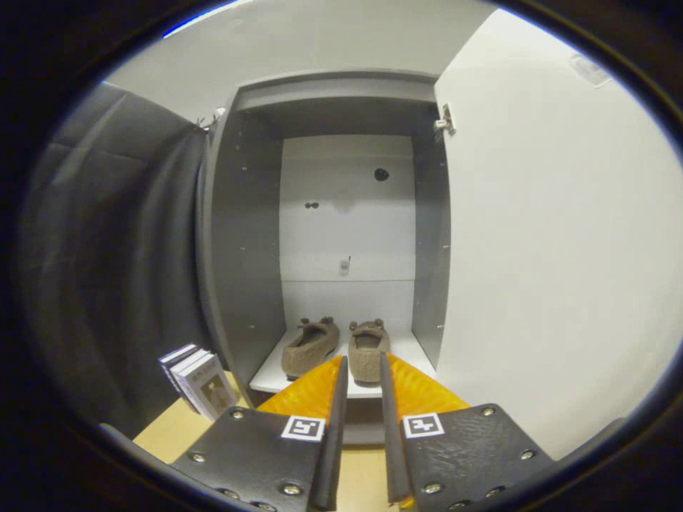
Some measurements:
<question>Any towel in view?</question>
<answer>No</answer>
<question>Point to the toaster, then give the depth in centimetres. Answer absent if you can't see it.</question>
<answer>absent</answer>
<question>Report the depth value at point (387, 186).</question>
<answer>55.9 cm</answer>
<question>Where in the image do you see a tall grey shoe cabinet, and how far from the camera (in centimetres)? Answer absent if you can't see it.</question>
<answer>(245, 235), 38.9 cm</answer>
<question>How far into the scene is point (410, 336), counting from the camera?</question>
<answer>52.7 cm</answer>
